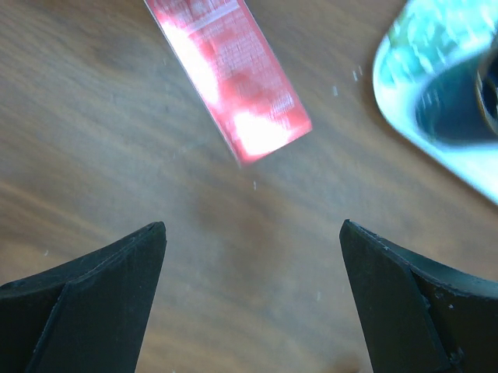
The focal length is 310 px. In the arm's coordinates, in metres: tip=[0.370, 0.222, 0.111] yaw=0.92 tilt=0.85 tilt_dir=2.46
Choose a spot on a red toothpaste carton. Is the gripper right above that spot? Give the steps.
Red toothpaste carton: at (220, 46)
Spot straight below the gripper: (249, 210)
Error right in the image: about -0.020 m
Error up in the image: about 0.110 m
Image right, in the arm's axes = (cos(yaw), sin(yaw)) = (cos(0.92), sin(0.92)) = (0.606, 0.796)
Image up, in the arm's axes = (-sin(yaw), cos(yaw)) = (-0.796, 0.606)
Move = error right * image right + error up * image up = -0.020 * (0.606, 0.796) + 0.110 * (-0.796, 0.606) = (-0.100, 0.051) m
Goal = tip + move = (0.370, 0.222) + (-0.100, 0.051) = (0.270, 0.273) m
Distance to move = sqrt((-0.100)^2 + 0.051^2) = 0.112 m
Lined up (within 0.02 m)? 0.112 >= 0.02, so no
